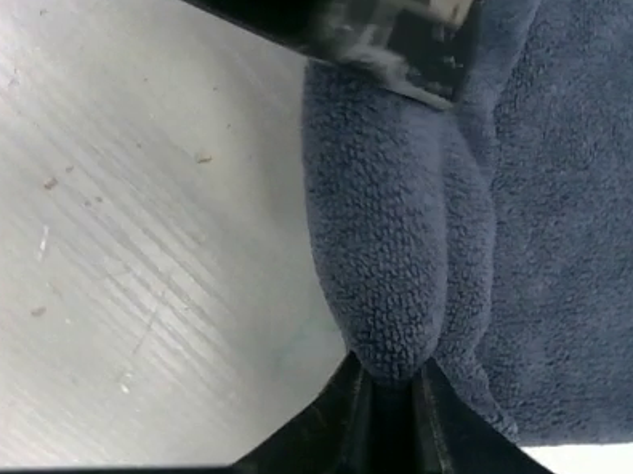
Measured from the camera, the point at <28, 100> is 159 mm away.
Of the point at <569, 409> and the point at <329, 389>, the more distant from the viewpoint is the point at <569, 409>.
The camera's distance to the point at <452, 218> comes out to 145 mm.
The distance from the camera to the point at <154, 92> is 160 mm.
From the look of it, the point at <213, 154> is 163 mm from the camera.
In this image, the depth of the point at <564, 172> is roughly 164 mm.
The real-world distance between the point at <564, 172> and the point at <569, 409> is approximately 67 mm.
